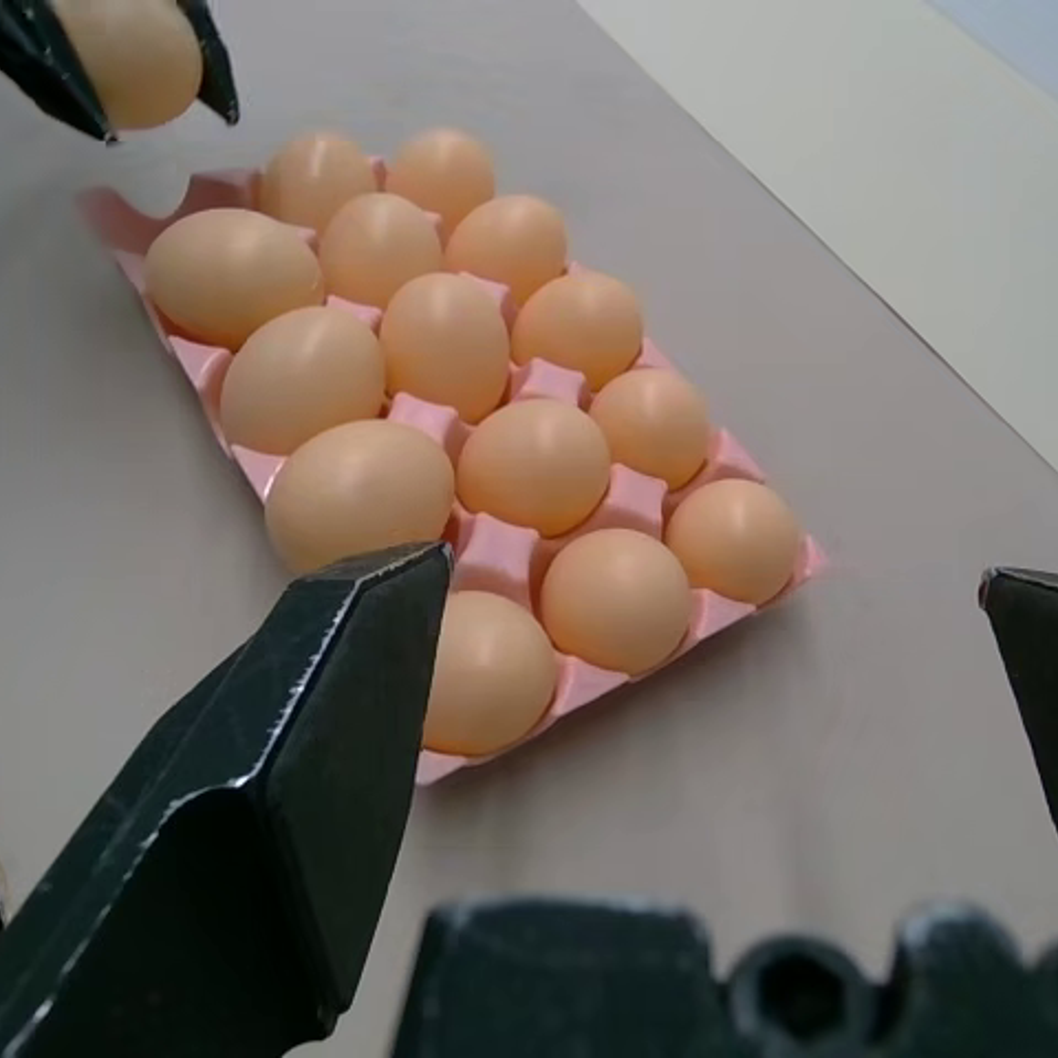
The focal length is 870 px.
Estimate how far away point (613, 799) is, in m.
0.222
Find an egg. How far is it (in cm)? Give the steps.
Location: (369, 486)
Endpoints: (265, 512), (449, 467)
Span in the image = √((449 - 265)² + (512 - 467)²) = 189 px
Actual span ≈ 4.5 cm
Depth = focal length · actual span / span in the image = 870 · 4.5 / 189 = 20.7 cm
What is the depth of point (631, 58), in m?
0.542
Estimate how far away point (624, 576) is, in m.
0.219
